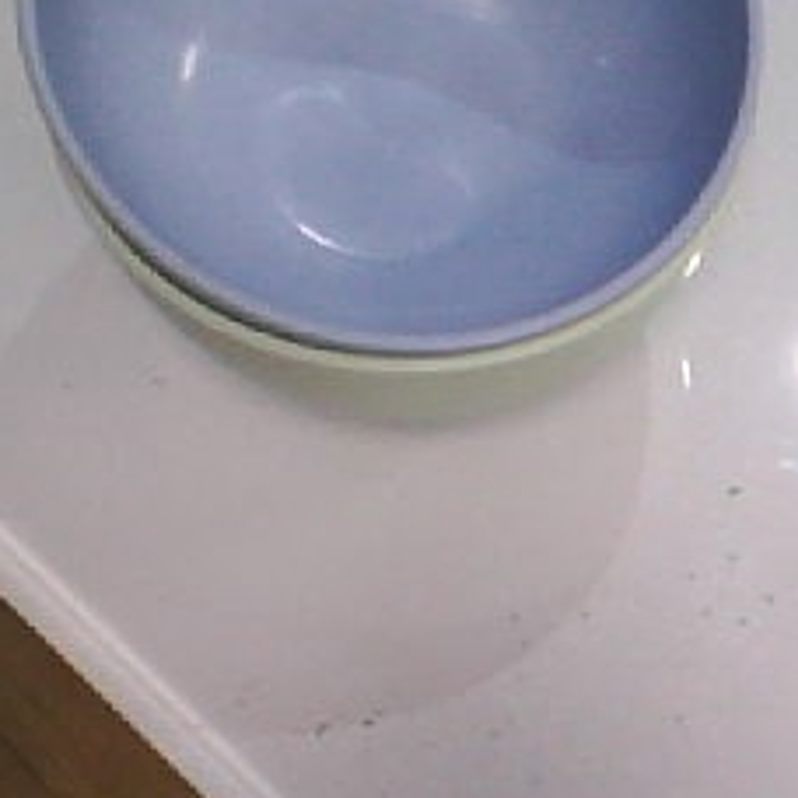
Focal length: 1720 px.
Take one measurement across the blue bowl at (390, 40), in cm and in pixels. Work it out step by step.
True size ≈ 13.2 cm
Edge pixels: (26, 52), (754, 52)
Size in pixels = 754 − 26 = 728 px
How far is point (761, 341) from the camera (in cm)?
37.6
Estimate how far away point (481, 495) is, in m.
0.356
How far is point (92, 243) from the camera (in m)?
0.377
